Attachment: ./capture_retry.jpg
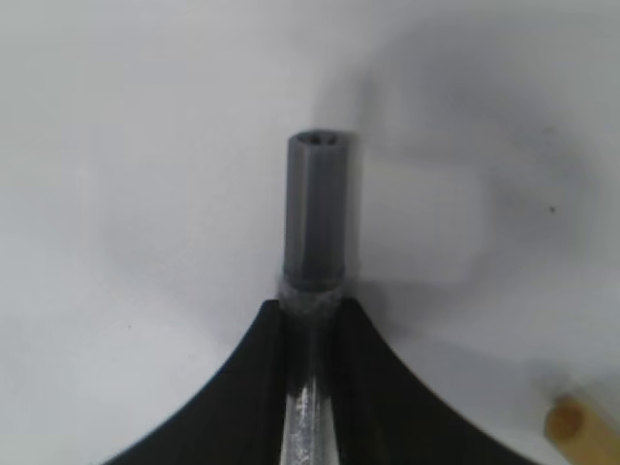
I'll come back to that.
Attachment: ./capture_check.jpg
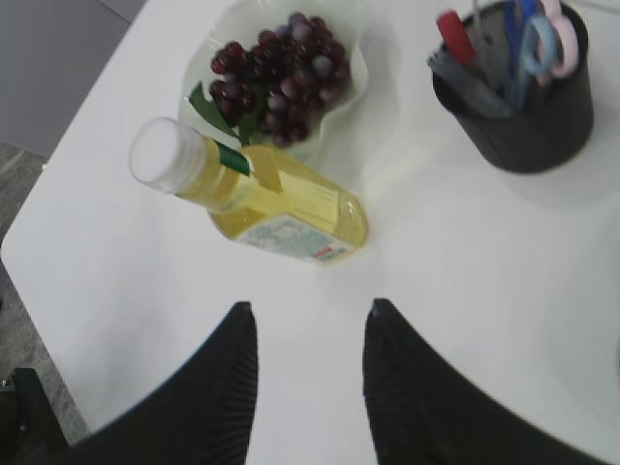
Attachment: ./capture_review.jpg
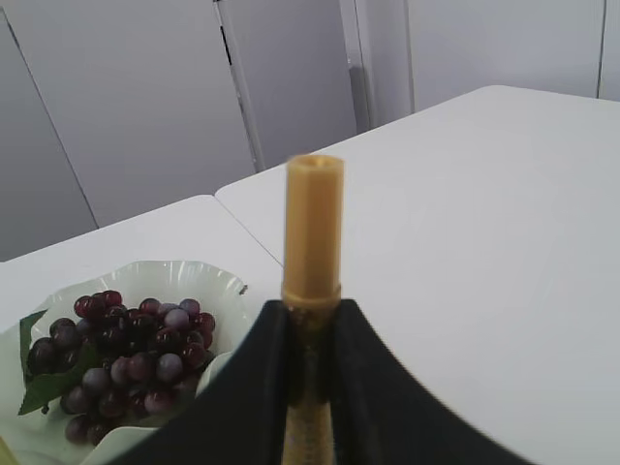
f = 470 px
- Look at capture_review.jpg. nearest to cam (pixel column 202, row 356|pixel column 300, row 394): Pixel column 300, row 394
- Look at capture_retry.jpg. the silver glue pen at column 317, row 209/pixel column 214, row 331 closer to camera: The silver glue pen at column 317, row 209
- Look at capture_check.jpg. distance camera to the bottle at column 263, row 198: 30 cm
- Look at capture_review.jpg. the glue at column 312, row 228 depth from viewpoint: 10 cm
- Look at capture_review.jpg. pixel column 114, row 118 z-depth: 110 cm
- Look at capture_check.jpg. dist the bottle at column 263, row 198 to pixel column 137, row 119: 40 cm
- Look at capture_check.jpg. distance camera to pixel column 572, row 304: 31 cm
